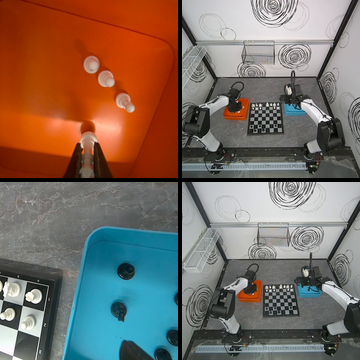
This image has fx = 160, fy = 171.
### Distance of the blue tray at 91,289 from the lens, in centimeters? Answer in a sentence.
The blue tray at 91,289 sits about 22.7cm away.

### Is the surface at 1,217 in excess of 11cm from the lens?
yep

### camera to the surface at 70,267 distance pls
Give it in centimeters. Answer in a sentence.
The camera is 23.4cm from the surface at 70,267.

